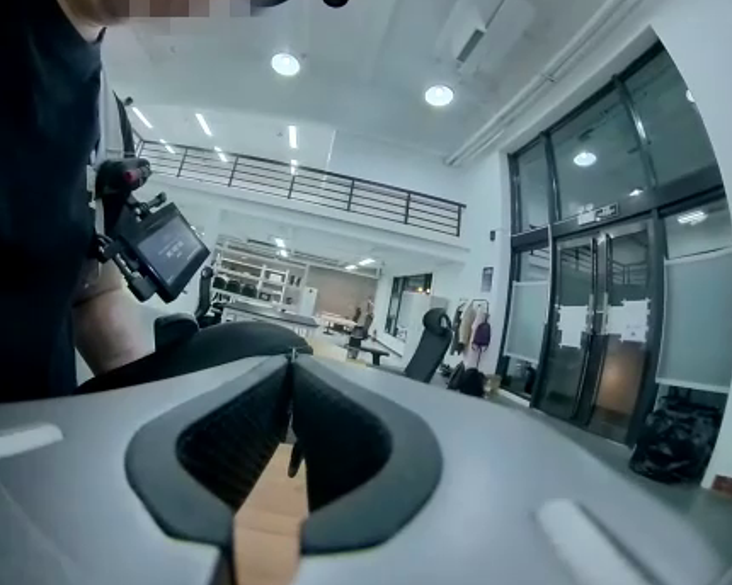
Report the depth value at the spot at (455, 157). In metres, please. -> Roughly 4.513 metres
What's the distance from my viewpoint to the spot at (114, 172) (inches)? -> Roughly 5.8 inches
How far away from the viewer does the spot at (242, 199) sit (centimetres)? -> Roughly 408.1 centimetres
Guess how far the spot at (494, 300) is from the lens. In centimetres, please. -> Roughly 404.9 centimetres
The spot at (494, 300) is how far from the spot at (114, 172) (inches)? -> Roughly 176.5 inches
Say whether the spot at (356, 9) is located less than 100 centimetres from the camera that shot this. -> No
